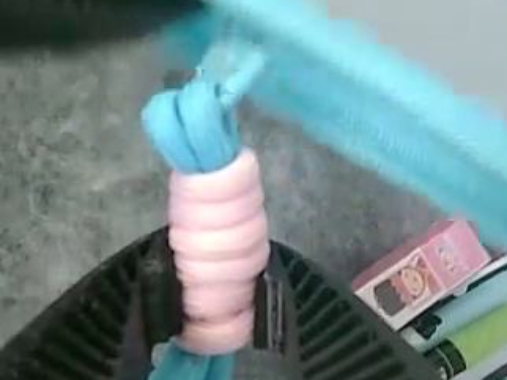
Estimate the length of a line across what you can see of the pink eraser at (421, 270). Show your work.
True span ≈ 1.9 cm
Edge pixels: (403, 243), (440, 299)
Span in pixels = sqrt((440 - 403)^2 + (299 - 243)^2) = 67 px
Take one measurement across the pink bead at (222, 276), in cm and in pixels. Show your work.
True span ≈ 3.2 cm
Edge pixels: (212, 174), (230, 350)
Span in pixels = sqrt((230 - 212)^2 + (350 - 174)^2) = 177 px
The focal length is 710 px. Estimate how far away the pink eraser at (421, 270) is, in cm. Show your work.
Distance = focal length * true span / span in pixels = 710 * 1.9 / 67 = 20.1 cm
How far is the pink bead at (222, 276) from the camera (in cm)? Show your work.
Distance = focal length * true span / span in pixels = 710 * 3.2 / 177 = 12.8 cm
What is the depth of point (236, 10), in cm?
14.7
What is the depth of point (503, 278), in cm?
21.5
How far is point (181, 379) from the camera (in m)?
0.130
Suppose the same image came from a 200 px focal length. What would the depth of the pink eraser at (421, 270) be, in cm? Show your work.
Distance = focal length * true span / span in pixels = 200 * 1.9 / 67 = 5.7 cm
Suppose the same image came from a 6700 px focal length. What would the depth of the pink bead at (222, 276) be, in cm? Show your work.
Distance = focal length * true span / span in pixels = 6700 * 3.2 / 177 = 121.1 cm
